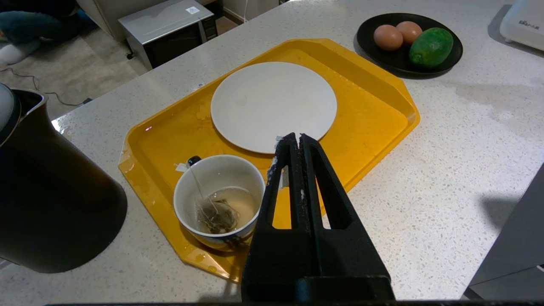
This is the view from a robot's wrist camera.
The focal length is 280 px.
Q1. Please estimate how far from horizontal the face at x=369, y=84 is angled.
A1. 64°

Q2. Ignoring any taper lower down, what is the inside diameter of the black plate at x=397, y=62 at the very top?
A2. 19 centimeters

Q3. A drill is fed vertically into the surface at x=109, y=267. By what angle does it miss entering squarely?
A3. 0°

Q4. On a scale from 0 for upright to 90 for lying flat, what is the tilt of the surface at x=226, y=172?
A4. 14°

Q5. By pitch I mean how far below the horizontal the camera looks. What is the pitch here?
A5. 55°

